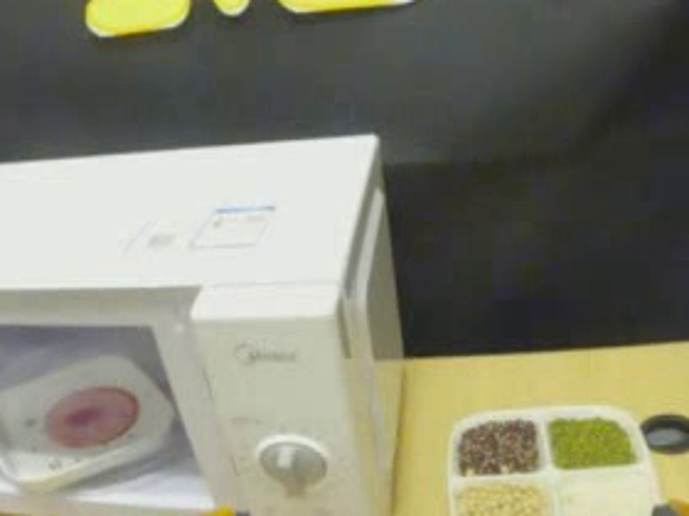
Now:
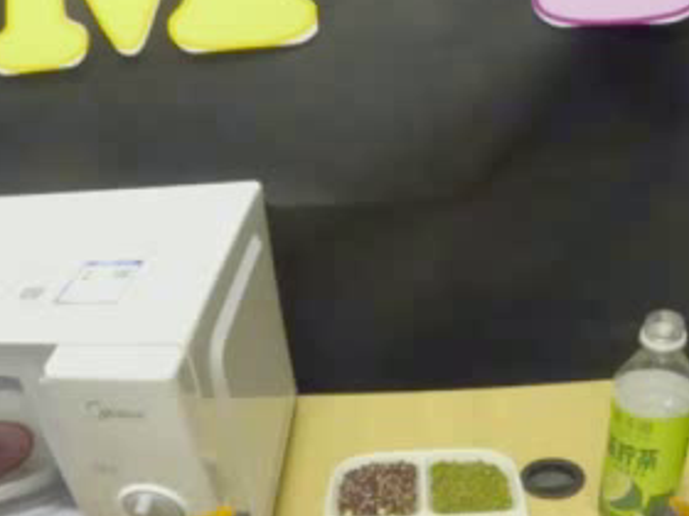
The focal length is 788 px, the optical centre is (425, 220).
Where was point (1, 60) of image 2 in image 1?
[99, 21]
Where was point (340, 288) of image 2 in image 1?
[444, 251]
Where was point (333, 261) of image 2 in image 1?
[437, 224]
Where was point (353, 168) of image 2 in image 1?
[461, 126]
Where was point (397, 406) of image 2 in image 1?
[507, 367]
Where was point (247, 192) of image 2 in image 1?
[367, 145]
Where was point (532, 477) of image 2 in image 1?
[651, 434]
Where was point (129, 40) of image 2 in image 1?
[232, 0]
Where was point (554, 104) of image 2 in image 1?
[656, 66]
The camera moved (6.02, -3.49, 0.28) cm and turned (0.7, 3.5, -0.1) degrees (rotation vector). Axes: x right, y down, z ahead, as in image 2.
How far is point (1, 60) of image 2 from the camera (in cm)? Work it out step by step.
In image 1: (99, 21)
Lens distortion: too large to triangulate
Estimated depth ≈ 76.1 cm
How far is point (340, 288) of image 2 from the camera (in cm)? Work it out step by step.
In image 1: (444, 251)
Lens distortion: too large to triangulate
Estimated depth ≈ 83.8 cm
